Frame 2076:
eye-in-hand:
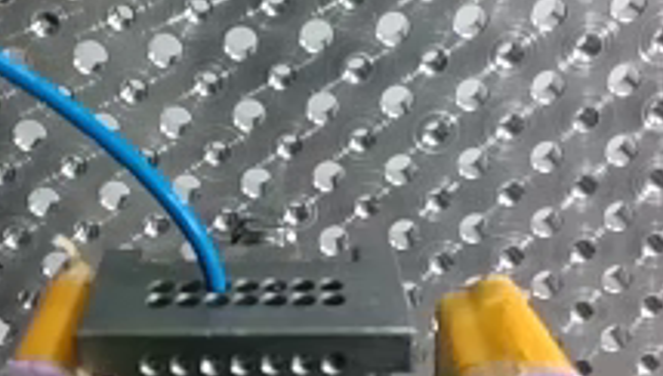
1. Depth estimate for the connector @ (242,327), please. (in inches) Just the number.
4.5
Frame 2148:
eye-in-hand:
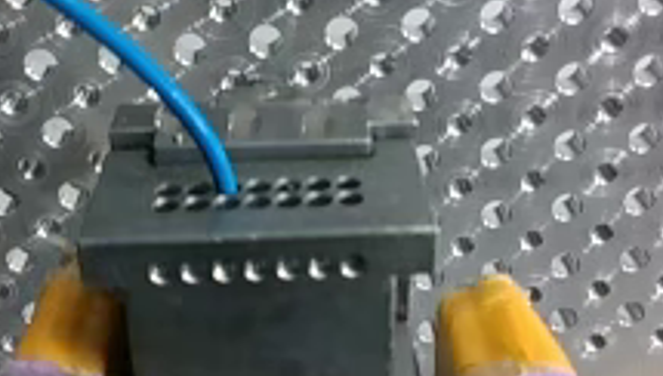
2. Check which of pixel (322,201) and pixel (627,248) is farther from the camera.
pixel (627,248)
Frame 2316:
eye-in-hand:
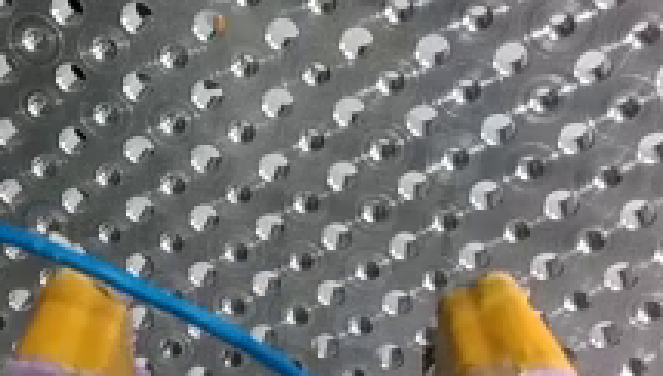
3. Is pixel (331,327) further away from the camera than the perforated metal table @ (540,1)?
yes
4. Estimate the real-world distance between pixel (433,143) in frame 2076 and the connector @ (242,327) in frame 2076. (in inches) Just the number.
5.9
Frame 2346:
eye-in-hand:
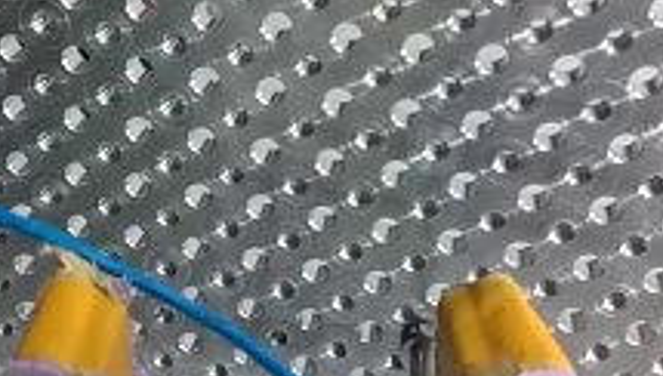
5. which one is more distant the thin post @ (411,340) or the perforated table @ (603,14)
thin post
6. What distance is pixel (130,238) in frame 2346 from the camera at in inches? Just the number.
12.0
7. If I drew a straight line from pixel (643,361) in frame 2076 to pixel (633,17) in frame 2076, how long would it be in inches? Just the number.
4.2
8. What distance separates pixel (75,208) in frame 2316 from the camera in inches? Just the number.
11.0
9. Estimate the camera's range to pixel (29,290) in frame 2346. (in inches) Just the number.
12.7
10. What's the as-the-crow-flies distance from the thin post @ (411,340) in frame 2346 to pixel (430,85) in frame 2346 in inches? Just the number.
3.5
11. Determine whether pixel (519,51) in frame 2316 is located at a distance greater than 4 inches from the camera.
yes
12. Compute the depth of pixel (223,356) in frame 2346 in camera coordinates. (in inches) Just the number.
12.7
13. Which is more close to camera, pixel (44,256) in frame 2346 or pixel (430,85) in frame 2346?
pixel (430,85) in frame 2346
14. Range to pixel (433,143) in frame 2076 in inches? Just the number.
10.1
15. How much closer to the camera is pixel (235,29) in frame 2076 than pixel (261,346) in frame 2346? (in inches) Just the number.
2.9
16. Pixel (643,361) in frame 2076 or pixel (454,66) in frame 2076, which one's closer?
pixel (454,66) in frame 2076
